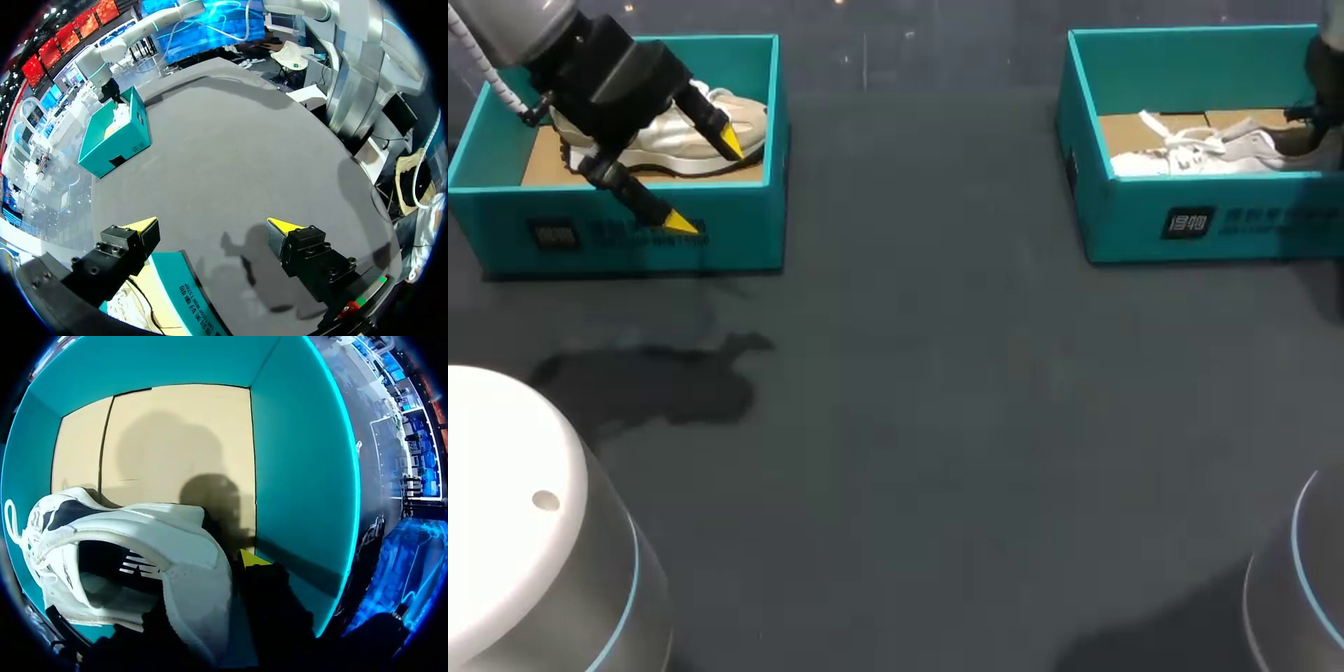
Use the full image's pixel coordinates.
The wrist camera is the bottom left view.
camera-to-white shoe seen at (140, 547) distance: 5.5 centimeters.
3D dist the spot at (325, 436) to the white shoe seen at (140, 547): 11.7 centimeters.
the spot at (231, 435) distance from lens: 17.8 centimeters.
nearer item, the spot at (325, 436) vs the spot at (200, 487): The spot at (325, 436).
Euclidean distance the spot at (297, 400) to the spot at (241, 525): 15.1 centimeters.
